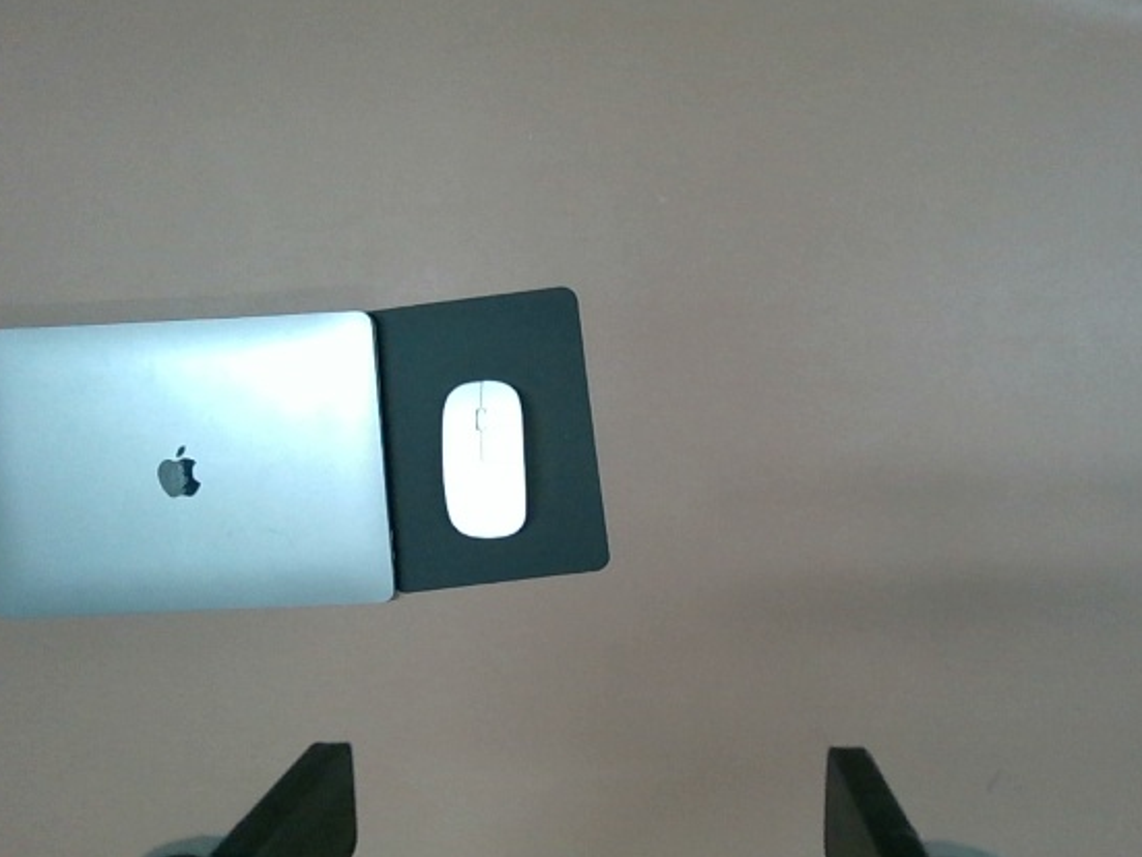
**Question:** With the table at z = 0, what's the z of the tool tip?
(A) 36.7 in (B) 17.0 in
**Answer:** B

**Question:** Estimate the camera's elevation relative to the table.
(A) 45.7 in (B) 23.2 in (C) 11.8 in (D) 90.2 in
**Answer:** B

